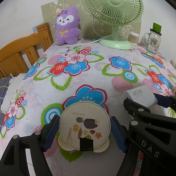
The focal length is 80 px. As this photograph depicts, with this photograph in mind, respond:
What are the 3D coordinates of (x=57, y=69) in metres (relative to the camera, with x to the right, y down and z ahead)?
(-0.091, -0.057, 0.230)

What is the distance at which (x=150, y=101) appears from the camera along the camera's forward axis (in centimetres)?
11.1

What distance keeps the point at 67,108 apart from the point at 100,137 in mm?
64

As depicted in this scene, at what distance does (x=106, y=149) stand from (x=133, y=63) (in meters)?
0.261

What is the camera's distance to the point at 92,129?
3.98 inches

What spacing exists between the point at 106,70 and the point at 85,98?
3.97 inches

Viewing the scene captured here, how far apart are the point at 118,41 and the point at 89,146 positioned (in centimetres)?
41.1

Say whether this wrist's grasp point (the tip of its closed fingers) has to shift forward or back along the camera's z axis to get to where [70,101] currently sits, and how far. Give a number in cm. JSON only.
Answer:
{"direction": "forward", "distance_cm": 2.9}

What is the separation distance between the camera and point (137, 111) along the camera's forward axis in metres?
0.079

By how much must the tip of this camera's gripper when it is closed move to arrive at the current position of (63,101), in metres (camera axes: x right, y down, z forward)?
(-0.042, -0.018, 0.029)

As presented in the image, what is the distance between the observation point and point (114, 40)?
1.102 feet

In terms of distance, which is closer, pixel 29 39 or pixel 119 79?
pixel 119 79

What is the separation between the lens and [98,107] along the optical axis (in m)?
0.121

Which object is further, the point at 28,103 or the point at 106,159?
the point at 28,103

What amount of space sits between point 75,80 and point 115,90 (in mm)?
94

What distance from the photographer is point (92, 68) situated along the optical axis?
0.223 m

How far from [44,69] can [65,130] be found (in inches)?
8.33

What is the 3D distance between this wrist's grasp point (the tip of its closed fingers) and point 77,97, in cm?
4.5

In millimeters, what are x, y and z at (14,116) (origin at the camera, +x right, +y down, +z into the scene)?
(-175, 63, 130)

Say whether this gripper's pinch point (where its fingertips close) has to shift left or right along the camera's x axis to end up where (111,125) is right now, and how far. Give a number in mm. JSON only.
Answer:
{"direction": "right", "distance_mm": 39}

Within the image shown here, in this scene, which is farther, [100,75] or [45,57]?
[45,57]

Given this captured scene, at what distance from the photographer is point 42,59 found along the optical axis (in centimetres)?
28.7

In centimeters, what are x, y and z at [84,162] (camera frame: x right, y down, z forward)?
(-0.3, 10.7, 8.5)

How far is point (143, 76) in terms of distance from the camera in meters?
0.201

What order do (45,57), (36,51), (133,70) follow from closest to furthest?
(133,70) → (45,57) → (36,51)

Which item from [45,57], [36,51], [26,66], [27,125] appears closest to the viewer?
[27,125]

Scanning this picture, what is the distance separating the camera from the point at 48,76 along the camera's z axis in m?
0.210
